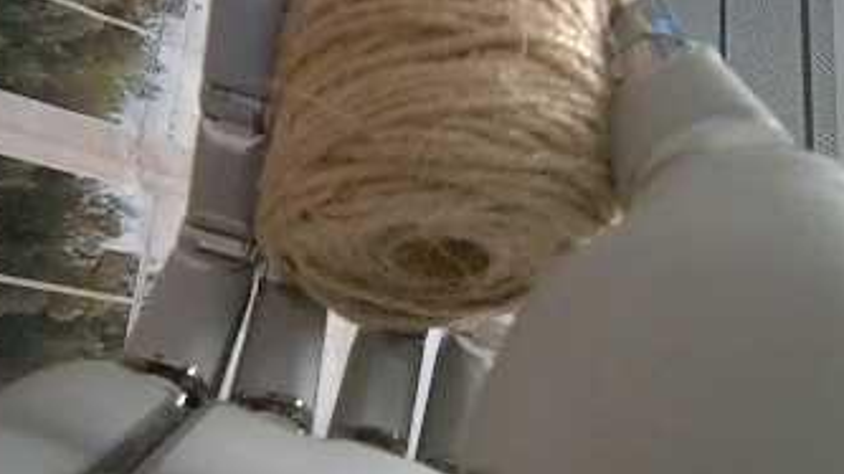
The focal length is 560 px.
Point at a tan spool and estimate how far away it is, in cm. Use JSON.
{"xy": [447, 62], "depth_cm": 8.5}
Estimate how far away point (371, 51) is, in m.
0.088
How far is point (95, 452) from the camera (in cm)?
6.6
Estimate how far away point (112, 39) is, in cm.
42.6
